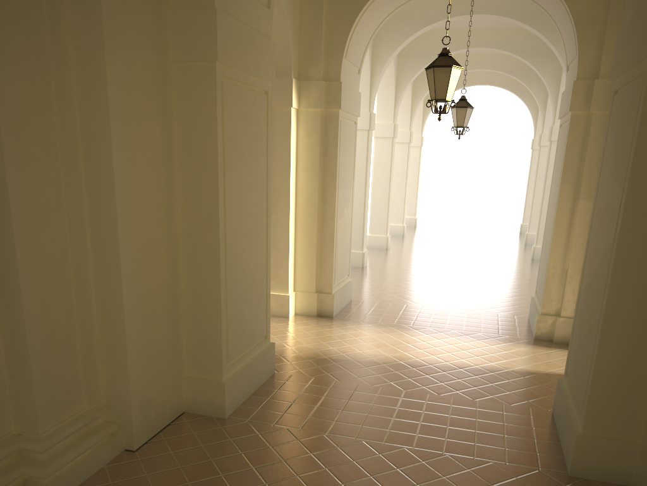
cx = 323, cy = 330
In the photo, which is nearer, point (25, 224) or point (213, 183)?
point (25, 224)

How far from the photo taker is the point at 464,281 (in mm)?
13782

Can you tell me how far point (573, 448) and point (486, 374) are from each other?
2558 millimetres

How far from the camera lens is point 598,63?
8047 millimetres

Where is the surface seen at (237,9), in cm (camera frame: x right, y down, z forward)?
(-83, -312, 538)

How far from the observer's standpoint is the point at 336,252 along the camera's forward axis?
10098 mm

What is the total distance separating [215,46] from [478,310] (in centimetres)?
761

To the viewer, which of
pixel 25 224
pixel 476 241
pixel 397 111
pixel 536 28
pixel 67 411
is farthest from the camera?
pixel 476 241

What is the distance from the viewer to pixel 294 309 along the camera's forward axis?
10235 mm

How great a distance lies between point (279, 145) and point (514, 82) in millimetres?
17886

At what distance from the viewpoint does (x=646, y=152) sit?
4338mm

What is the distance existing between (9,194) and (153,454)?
2.59m

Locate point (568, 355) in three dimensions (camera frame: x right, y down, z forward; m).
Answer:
(2.74, 0.27, 6.20)

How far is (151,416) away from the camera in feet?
18.1

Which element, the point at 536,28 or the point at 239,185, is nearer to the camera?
the point at 239,185

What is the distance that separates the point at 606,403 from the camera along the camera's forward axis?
494 cm

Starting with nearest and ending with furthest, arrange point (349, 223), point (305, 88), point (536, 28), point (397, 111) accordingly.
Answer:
1. point (305, 88)
2. point (349, 223)
3. point (536, 28)
4. point (397, 111)

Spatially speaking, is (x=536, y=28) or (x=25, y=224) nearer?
(x=25, y=224)

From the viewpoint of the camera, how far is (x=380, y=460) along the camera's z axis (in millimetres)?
5315

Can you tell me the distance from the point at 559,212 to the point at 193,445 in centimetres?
668

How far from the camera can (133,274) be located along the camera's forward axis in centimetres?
498

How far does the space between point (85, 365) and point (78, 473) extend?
931 mm

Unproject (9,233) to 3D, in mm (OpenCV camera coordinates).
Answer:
(-2320, -720, 4091)
